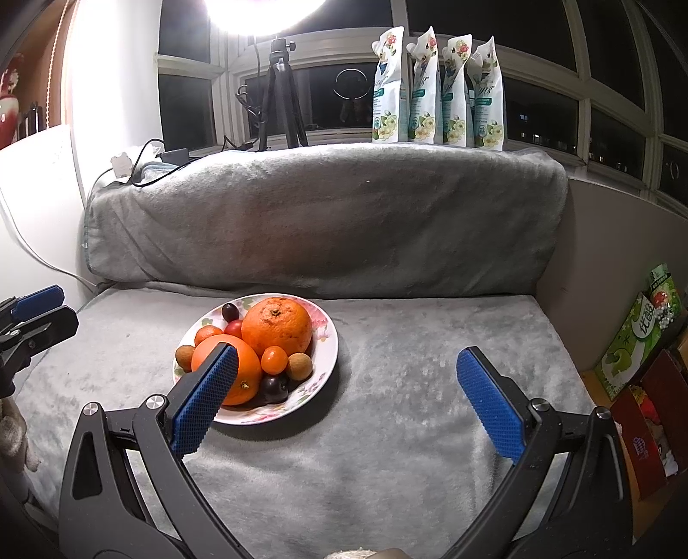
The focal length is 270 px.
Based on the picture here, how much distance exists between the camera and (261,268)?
0.336 metres

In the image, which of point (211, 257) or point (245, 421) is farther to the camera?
point (211, 257)

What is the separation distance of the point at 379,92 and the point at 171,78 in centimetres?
75.3

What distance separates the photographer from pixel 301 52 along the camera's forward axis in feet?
2.439

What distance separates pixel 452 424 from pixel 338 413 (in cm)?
10.0

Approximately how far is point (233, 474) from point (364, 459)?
108 mm

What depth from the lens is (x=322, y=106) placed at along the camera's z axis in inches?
53.20

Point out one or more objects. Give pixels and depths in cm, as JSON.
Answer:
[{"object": "blanket-covered seat", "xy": [409, 430], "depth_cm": 18.7}, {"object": "floral plate", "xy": [325, 357], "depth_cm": 23.9}, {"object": "tripod", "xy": [280, 99], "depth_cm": 33.3}, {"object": "bolster", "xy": [323, 215], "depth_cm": 29.7}]

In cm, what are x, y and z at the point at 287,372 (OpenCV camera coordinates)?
(-5.2, 9.0, 22.1)

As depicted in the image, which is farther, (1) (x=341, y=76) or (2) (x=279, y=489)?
(1) (x=341, y=76)

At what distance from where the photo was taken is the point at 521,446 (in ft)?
0.170

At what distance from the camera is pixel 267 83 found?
1.100 feet

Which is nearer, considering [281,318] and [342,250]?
[281,318]

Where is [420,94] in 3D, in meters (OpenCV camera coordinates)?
(0.128, -0.302, 0.367)

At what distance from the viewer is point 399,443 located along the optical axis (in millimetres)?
178

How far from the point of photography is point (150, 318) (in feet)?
1.075

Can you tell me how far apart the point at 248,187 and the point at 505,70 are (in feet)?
3.575

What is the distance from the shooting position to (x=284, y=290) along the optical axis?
14.09 inches
